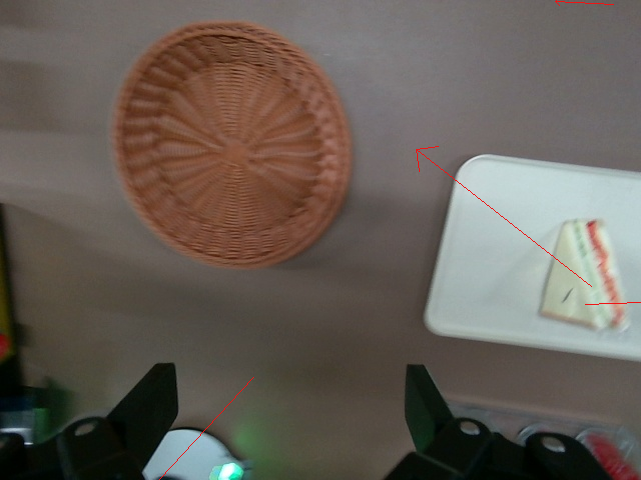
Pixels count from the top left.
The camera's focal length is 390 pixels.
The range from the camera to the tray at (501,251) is 54.2 centimetres.
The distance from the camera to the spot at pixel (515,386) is 61.4 centimetres.
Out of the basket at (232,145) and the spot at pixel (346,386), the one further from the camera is the spot at pixel (346,386).
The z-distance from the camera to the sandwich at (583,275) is 54.3 centimetres.
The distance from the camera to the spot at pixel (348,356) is 61.6 centimetres.
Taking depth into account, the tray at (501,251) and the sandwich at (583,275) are 12.1 centimetres apart.
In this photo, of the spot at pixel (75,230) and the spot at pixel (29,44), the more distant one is the spot at pixel (75,230).
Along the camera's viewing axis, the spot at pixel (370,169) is 51.8 centimetres out.
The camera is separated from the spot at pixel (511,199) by 51.8 centimetres.
